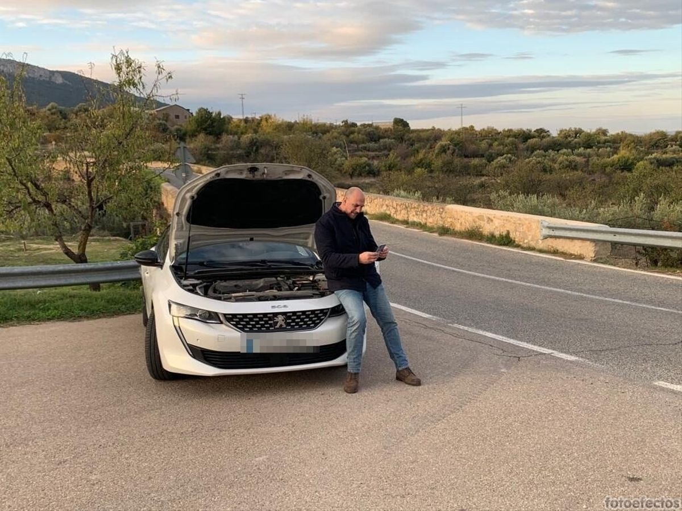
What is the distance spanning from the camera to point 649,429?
171 inches

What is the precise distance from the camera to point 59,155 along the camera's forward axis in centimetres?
1016

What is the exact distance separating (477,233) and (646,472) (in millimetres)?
11778

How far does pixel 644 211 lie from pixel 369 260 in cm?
1266

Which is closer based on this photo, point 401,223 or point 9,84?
point 9,84

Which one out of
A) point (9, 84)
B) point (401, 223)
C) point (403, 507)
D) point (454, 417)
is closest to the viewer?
point (403, 507)

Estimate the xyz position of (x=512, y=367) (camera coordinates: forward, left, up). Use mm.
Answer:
(5762, -1591, -1033)

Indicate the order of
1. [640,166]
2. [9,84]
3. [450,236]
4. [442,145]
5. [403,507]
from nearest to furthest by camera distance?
[403,507], [9,84], [450,236], [640,166], [442,145]

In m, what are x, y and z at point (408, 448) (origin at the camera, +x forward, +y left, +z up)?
(4.11, -0.45, -1.27)

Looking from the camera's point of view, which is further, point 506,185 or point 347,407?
point 506,185

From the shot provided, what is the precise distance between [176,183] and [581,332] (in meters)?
38.2

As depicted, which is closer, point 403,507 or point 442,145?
point 403,507

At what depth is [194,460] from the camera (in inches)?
157

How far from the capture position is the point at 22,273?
7.57 meters

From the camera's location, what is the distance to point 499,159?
4497 cm

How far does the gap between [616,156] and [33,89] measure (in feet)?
132

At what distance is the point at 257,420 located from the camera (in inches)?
182

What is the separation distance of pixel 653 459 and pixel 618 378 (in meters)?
1.55

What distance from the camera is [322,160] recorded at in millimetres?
38906

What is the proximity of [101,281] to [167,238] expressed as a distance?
2.21 m

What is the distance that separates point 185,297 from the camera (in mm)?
5078

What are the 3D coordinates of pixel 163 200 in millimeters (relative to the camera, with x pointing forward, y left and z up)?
(26062, 7433, 2319)

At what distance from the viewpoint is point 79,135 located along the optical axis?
10.2 m
